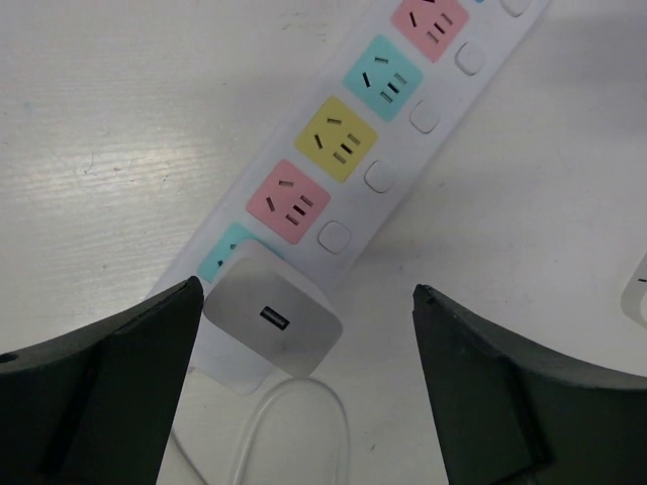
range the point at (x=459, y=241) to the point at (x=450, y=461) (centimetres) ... 17.6
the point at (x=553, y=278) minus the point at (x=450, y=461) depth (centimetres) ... 17.3
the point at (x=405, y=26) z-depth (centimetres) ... 20.9
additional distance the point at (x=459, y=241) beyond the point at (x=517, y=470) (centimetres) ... 19.0
